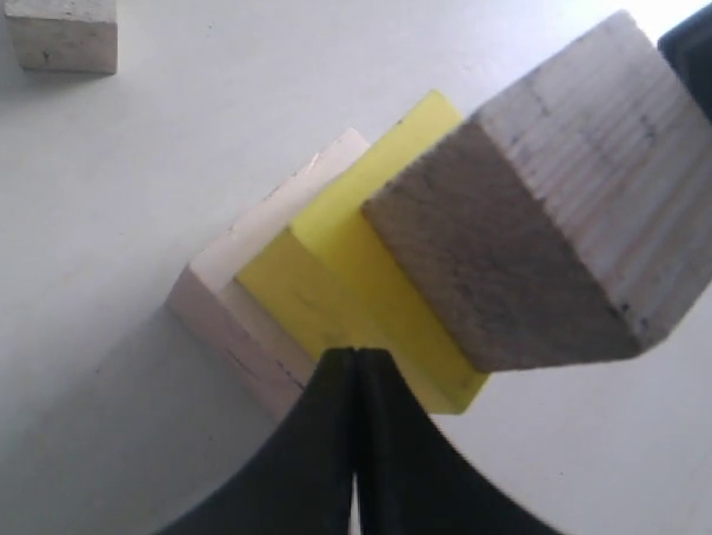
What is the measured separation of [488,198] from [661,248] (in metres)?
0.03

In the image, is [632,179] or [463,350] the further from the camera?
[463,350]

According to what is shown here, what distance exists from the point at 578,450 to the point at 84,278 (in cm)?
25.6

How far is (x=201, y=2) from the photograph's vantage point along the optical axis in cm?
28.5

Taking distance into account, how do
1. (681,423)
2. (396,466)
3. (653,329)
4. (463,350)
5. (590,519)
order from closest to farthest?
(396,466), (653,329), (463,350), (590,519), (681,423)

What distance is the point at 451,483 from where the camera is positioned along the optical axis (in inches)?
2.88

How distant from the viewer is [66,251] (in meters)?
0.24

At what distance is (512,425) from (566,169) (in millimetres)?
228

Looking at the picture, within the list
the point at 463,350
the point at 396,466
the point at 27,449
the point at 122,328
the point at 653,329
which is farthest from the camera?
the point at 122,328

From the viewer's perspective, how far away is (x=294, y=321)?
170mm

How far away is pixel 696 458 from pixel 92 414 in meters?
0.32

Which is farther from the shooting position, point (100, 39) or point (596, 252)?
point (100, 39)

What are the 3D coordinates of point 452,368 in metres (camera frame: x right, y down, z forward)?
(0.022, 0.023, 0.137)

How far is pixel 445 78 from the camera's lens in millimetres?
333

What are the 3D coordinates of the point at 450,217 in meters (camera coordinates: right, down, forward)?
(0.018, -0.010, 0.112)

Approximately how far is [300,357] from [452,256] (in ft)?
0.26

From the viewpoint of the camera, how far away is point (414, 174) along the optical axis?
0.11 metres

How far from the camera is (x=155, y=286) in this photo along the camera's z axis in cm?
24.9

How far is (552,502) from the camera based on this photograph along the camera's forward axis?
29.9cm

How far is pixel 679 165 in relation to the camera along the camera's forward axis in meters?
0.11

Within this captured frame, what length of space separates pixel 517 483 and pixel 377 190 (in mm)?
219

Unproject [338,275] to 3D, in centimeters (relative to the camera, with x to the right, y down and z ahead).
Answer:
(-0.4, 0.2, 13.0)

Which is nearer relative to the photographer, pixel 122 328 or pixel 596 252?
pixel 596 252
